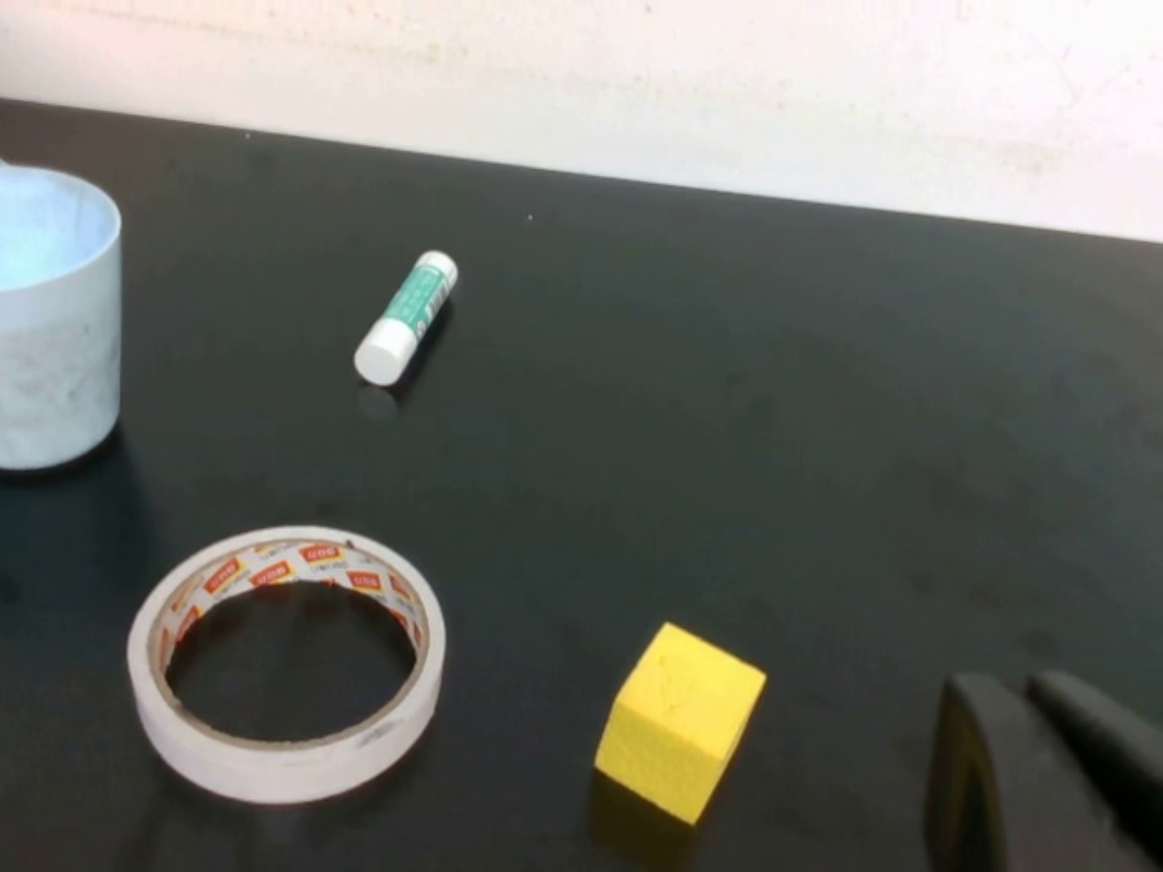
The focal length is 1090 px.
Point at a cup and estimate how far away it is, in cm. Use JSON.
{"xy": [59, 218], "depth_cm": 39.4}
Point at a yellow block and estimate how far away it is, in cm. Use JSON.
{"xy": [684, 703], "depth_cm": 31.0}
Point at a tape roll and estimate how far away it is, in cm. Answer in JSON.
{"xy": [248, 771], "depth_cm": 29.7}
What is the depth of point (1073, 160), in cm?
66.2
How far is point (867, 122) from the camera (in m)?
0.646
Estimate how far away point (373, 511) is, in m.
0.396
